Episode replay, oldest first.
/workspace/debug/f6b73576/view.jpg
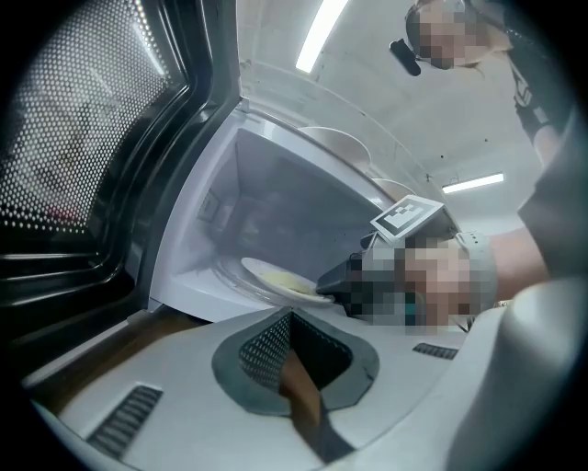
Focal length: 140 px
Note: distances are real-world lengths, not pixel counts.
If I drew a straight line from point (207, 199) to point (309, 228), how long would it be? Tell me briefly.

29.8 cm or so.

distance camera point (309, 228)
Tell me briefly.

Looks like 43.0 cm.

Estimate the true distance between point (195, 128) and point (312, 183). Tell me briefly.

approx 16.0 cm

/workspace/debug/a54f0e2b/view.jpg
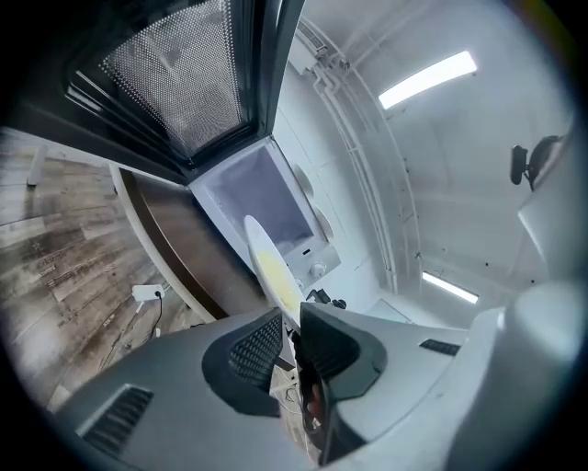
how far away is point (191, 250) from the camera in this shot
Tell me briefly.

Roughly 19.8 cm from the viewpoint.

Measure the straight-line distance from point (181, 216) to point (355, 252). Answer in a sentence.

My estimate is 335.8 cm.

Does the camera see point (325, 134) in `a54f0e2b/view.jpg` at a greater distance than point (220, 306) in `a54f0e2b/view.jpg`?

Yes

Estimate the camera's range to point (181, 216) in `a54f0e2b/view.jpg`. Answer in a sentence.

I'd estimate 22.0 cm.

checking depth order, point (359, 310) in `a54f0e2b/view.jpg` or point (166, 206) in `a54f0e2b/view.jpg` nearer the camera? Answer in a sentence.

Point (166, 206) in `a54f0e2b/view.jpg` is closer.

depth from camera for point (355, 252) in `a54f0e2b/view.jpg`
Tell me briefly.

Looks like 309.2 cm.

